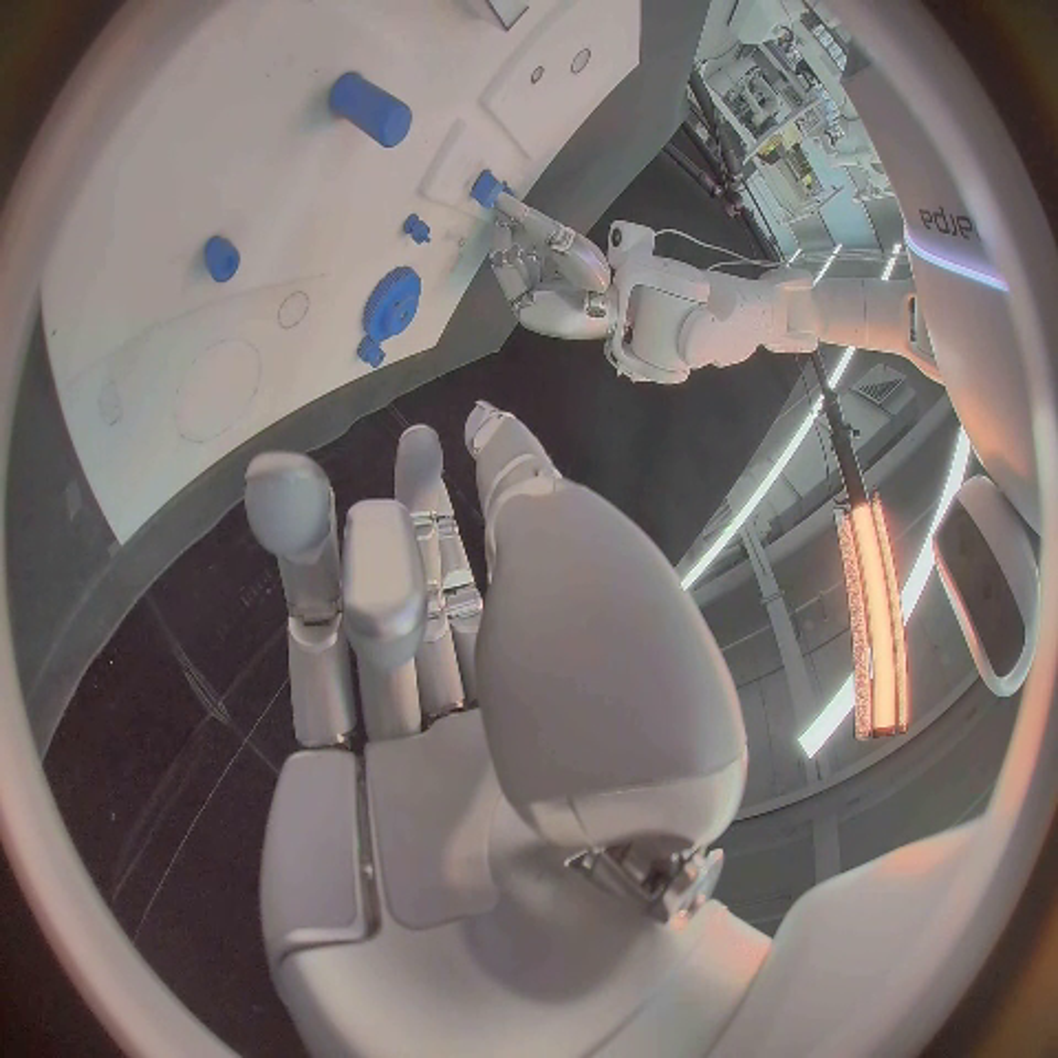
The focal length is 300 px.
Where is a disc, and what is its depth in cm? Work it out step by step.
Location: (393, 300)
Edges: (371, 340), (413, 270)
Apparent size = √((413 − 371)² + (340 − 270)²) = 82 px
True size ≈ 6.1 cm
Depth = focal length × true size / apparent size = 300 × 6.1 / 82 = 22.3 cm
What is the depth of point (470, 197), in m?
0.19
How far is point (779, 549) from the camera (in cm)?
212.5
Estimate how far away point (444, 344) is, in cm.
42.9
